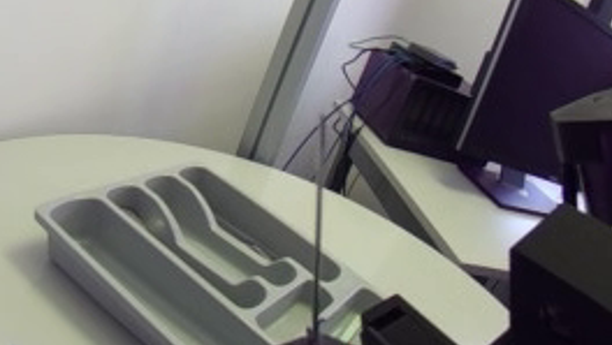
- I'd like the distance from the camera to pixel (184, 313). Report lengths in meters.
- About 0.528 meters.
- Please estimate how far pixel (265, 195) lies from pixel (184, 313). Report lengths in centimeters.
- About 34.8 centimeters.
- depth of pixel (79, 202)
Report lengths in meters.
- About 0.548 meters.
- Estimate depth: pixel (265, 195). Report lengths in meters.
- About 0.853 meters.
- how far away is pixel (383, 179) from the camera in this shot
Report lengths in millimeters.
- About 1311 millimeters.
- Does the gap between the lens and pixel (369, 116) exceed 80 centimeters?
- Yes.
